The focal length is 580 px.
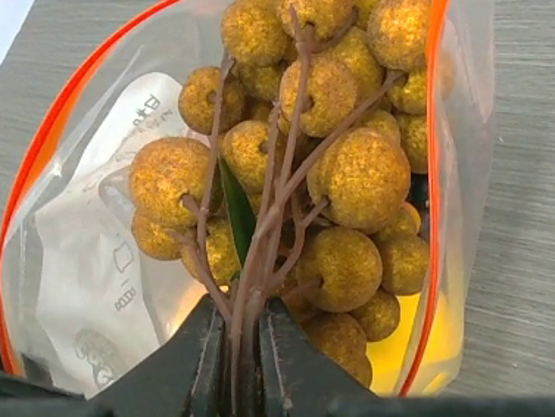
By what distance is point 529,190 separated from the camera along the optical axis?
0.335m

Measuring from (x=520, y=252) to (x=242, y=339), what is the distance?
0.819ft

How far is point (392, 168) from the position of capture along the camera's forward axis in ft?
0.465

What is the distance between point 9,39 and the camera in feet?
2.091

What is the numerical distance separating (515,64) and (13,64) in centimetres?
49.2

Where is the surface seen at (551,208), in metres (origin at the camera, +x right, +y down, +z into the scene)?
(0.151, 0.000, 0.326)

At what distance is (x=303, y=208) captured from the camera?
5.77 inches

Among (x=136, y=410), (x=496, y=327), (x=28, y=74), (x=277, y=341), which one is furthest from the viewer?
(x=28, y=74)

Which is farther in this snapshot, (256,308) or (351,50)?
(351,50)

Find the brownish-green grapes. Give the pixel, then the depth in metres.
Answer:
[331,130], 0.144 metres

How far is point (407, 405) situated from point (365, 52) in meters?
0.132

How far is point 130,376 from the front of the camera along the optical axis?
90 millimetres

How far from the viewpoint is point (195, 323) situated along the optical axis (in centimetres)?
12.0

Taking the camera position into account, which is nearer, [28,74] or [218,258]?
[218,258]

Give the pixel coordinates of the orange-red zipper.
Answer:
[19, 190]

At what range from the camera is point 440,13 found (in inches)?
5.64

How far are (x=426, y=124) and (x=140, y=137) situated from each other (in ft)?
0.279

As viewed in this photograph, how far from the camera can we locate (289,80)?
0.457 feet

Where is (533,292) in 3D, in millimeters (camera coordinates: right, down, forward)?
(136, 45, 311)
